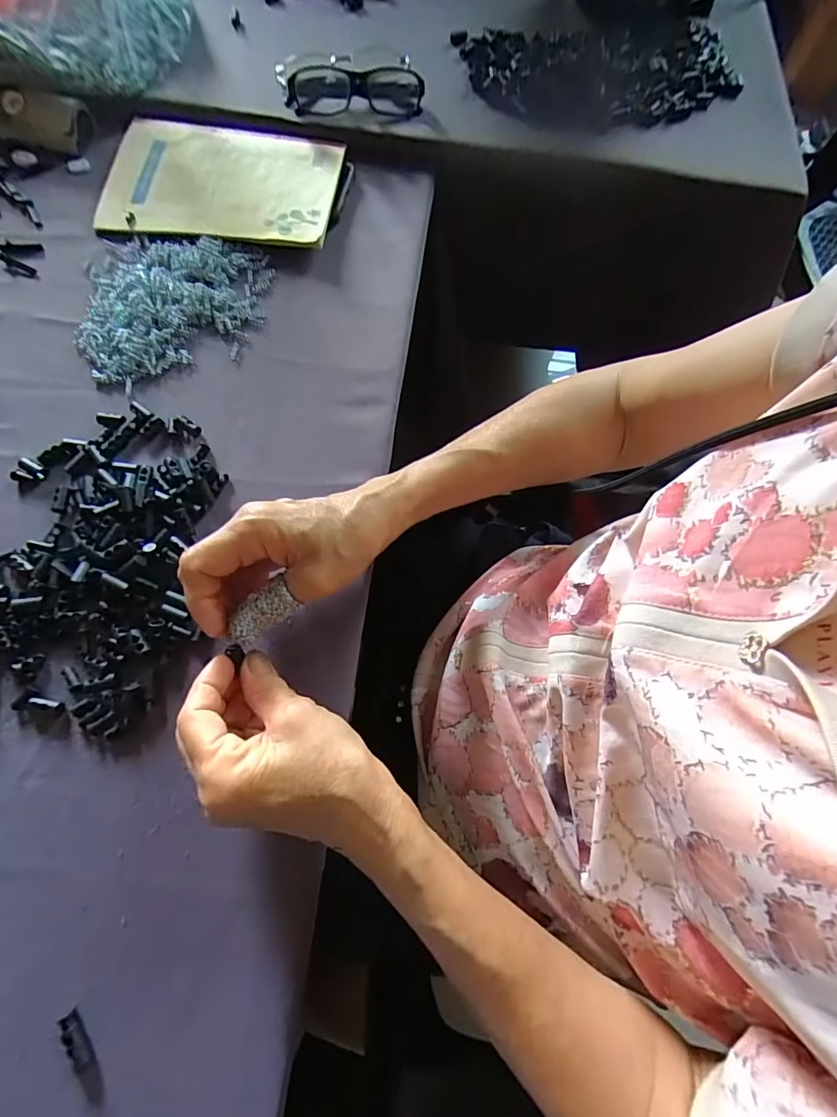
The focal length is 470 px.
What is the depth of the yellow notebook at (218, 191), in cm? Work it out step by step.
Edges: (108, 174), (336, 194)
Actual size ~ 21.2 cm
Apparent size = sqrt((336 - 108)**2 + (194 - 174)**2) = 229 px
Distance from the camera = focal length * actual size / apparent size = 470 * 21.2 / 229 = 43.5 cm
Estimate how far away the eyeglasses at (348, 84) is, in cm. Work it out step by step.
Edges: (285, 90), (424, 93)
Actual size ~ 13.4 cm
Apparent size = sqrt((424 - 285)**2 + (93 - 90)**2) = 139 px
Distance from the camera = focal length * actual size / apparent size = 470 * 13.4 / 139 = 45.3 cm
